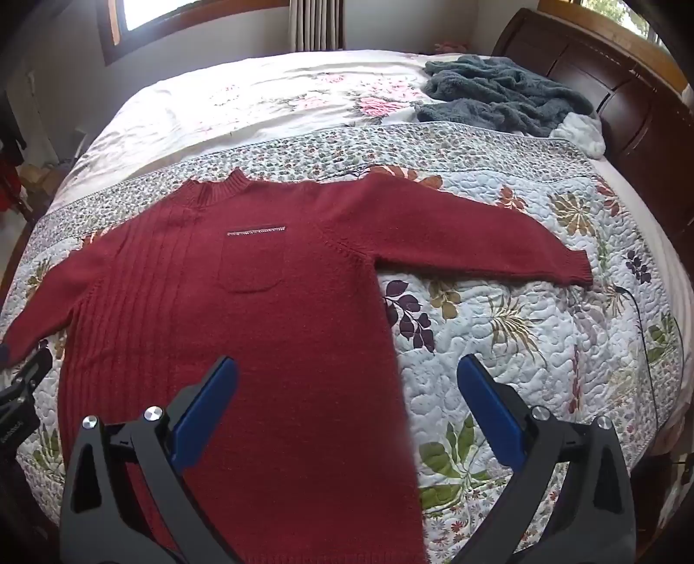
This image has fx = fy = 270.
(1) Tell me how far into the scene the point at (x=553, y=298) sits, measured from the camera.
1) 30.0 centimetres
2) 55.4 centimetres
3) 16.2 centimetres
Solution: 1
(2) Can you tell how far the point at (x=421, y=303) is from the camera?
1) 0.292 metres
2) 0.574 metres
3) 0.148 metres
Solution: 1
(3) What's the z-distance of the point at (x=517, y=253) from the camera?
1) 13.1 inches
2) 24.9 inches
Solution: 1
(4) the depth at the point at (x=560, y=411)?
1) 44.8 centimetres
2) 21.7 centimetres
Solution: 2
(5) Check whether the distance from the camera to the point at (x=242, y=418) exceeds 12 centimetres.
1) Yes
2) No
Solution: 1
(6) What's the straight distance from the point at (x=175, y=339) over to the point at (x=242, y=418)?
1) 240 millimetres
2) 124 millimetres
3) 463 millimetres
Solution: 2
